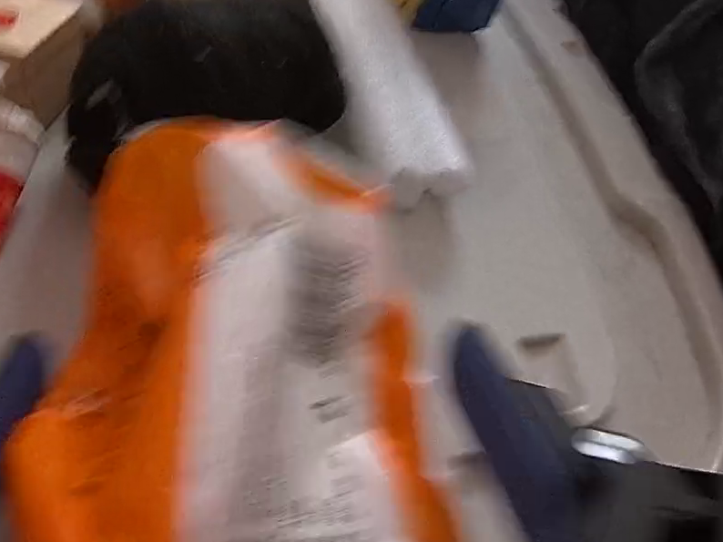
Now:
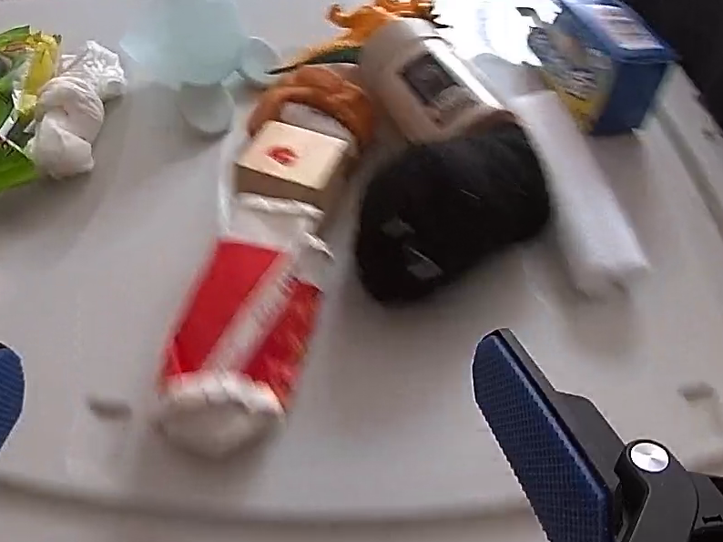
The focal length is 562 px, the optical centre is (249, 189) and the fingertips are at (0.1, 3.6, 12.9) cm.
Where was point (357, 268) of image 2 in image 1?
[68, 153]
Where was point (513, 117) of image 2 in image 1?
out of view
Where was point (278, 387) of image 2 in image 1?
out of view
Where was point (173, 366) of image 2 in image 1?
out of view
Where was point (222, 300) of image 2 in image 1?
out of view
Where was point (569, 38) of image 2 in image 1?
out of view
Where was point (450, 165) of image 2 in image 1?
[190, 26]
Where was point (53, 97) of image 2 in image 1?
out of view
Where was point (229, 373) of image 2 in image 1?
out of view
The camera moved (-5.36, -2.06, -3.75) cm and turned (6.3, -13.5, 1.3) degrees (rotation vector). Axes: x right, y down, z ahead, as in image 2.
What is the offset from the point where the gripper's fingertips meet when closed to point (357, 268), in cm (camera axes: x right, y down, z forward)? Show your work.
Same point in image 1: (68, 153)
Lens distortion: small
Without the rotation = (68, 153) rotated by (-6.3, 13.5, -1.3) degrees = (206, 218)
Shift in x = 206 - 357 = -151 px
Pixels from centre = 206 - 249 = -43 px
Depth = (focal length · move right - pixels from centre · move ahead) / shift = (562 · (-5.36) - (-43) · (-3.75)) / (-151) = (-3012.32 - 161.25) / (-151) = -3173.57 / (-151) = 21.0 cm
Right of the camera = (x - centre x) · depth / focal length = (357 - 249) · 21.0 / 562 = 4.0 cm
Down from the camera = (y - centre y) · depth / focal length = (268 - 189) · 21.0 / 562 = 3.0 cm
From the fingertips = (right, down, depth) - fingertips = (4.0, 3.0, 21.0) - (0.1, 3.6, 12.9) = (3.9, -0.6, 8.1) cm
Between the fingers? no
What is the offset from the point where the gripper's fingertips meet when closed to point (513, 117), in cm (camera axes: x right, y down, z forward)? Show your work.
Same point in image 1: out of view, so can't triangulate
Depth by eye ≈ 21.3 cm
Right of the camera ≈ 10.9 cm
Down from the camera ≈ -3.0 cm
From the fingertips = (right, down, depth) - fingertips = (10.9, -3.0, 21.3) - (0.1, 3.6, 12.9) = (10.8, -6.6, 8.4) cm
Between the fingers? no
